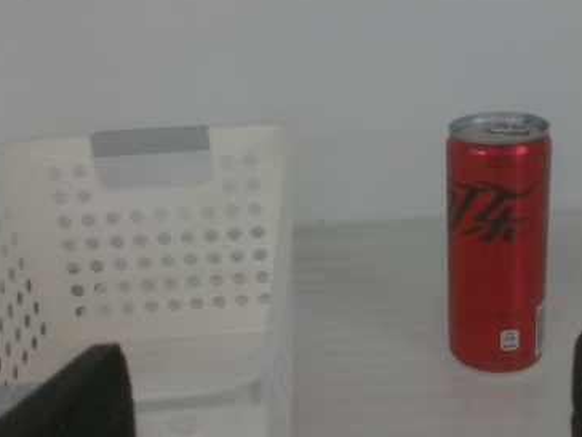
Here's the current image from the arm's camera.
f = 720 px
Horizontally, the red can is offset from the gripper to the right.
In this image, the dustbin sits on the gripper's left.
Ignoring sideways offset, the red can is ahead of the fingertips along the tool axis by 25.6cm.
Only counting the approach direction, the dustbin is forward of the fingertip plane by 32.7cm.
